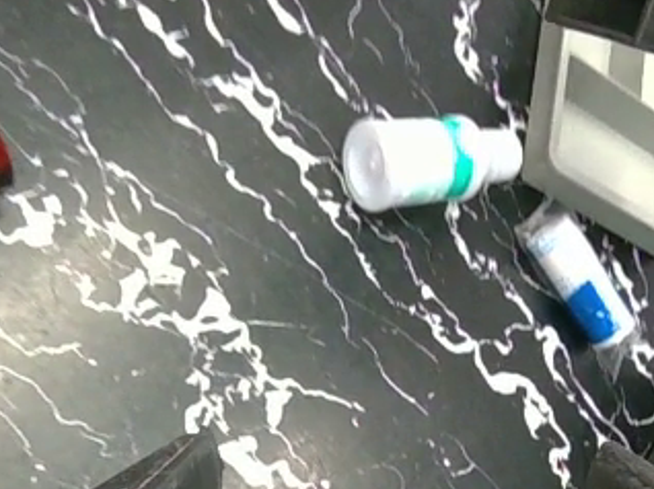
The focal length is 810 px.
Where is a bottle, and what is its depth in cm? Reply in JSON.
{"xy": [397, 161], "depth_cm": 39.8}
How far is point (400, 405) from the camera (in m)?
0.418
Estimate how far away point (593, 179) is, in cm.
49.0
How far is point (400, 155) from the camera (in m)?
0.398
